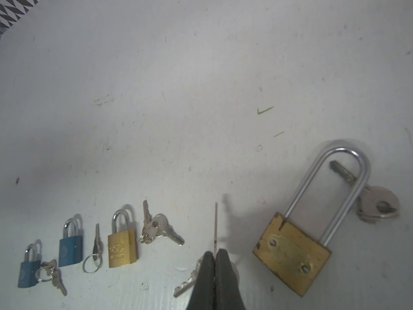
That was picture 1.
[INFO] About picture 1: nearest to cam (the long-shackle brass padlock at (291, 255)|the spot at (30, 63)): long-shackle brass padlock at (291, 255)
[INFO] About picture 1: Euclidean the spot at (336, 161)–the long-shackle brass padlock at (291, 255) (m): 0.05
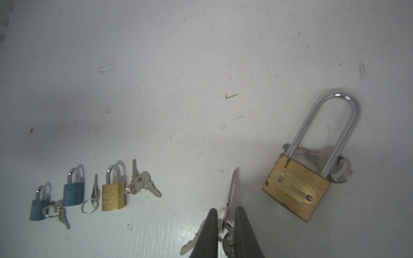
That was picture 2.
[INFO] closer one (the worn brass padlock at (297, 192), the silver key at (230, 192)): worn brass padlock
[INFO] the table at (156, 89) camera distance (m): 0.15
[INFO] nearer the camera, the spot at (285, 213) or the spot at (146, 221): spot at (285, 213)
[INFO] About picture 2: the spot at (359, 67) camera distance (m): 0.09
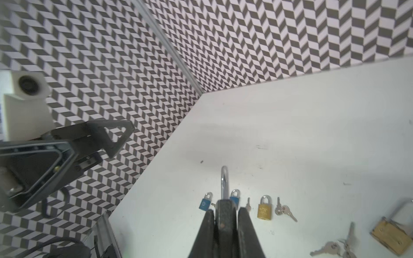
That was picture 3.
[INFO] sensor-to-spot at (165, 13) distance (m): 0.68
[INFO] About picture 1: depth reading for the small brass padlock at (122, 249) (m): 0.14
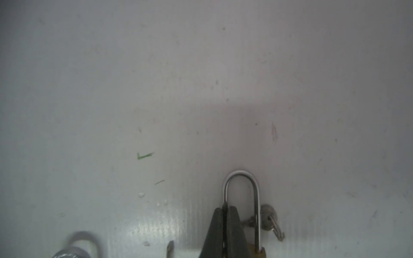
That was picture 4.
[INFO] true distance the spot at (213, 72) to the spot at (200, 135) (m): 0.04
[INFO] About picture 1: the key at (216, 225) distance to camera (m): 0.12
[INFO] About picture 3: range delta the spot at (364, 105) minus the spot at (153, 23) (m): -0.47
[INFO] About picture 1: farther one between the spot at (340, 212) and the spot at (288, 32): spot at (288, 32)
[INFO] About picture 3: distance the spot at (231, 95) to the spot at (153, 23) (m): 0.50
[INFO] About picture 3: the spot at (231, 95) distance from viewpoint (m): 0.66
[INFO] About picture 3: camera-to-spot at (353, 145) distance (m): 0.25
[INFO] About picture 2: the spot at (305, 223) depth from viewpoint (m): 0.09
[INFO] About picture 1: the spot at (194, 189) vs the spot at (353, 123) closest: spot at (353, 123)
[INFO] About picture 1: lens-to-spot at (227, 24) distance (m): 0.15
